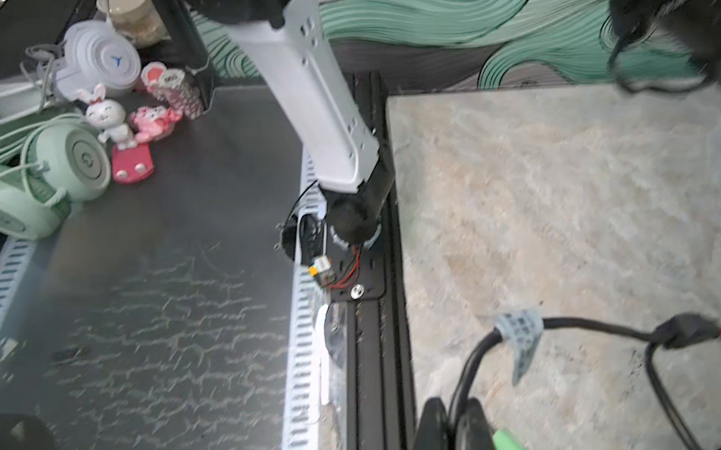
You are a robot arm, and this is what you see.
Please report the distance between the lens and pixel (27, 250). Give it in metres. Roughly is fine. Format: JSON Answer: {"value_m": 0.66}
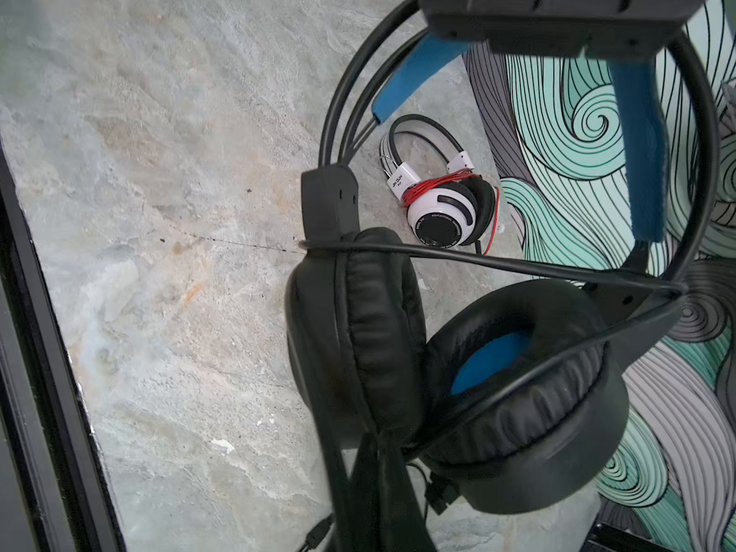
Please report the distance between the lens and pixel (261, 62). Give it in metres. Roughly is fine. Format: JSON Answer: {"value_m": 0.40}
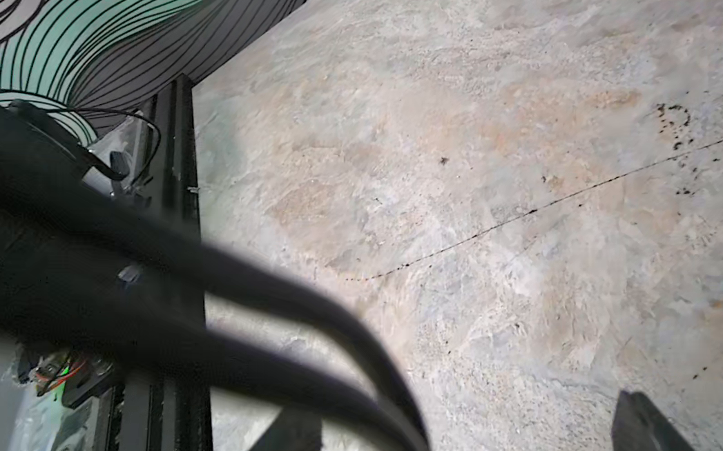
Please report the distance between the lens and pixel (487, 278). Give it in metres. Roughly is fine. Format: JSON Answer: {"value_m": 0.23}
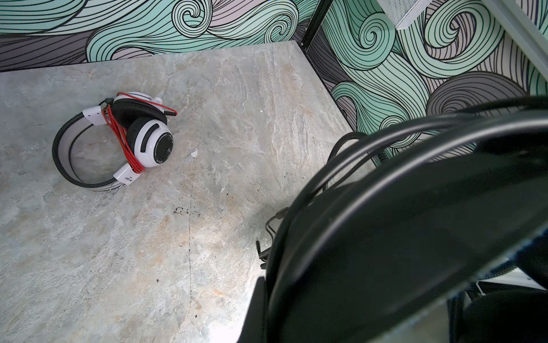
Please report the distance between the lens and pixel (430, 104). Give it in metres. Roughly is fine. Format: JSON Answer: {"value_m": 0.58}
